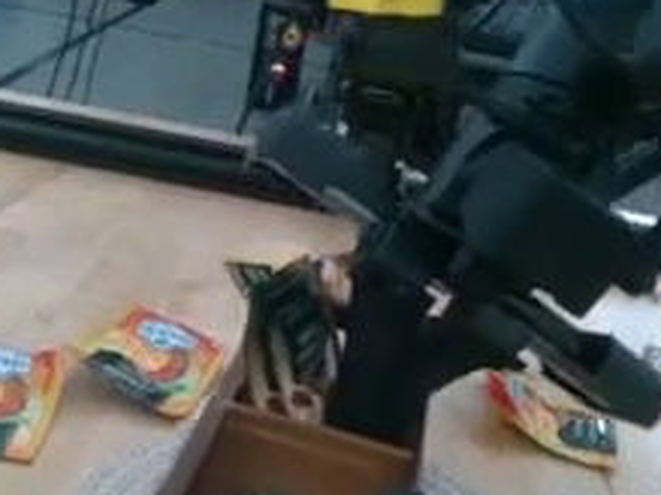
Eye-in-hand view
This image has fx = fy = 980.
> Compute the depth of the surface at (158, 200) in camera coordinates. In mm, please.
700
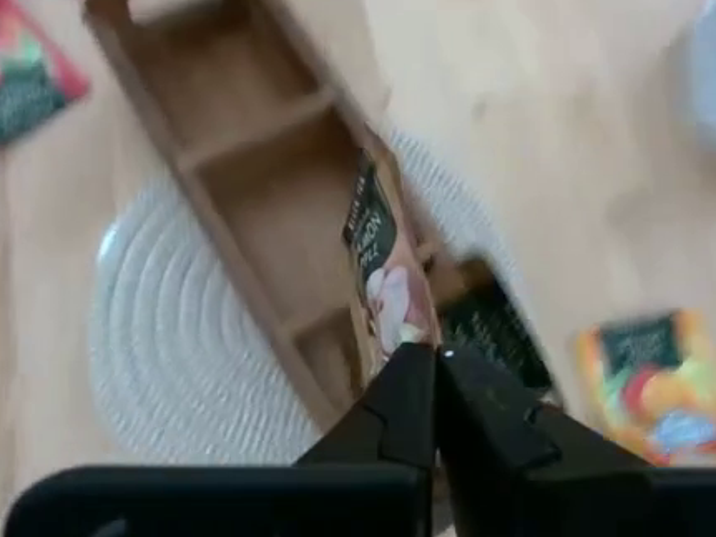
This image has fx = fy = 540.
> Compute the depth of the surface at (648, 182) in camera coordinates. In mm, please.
289
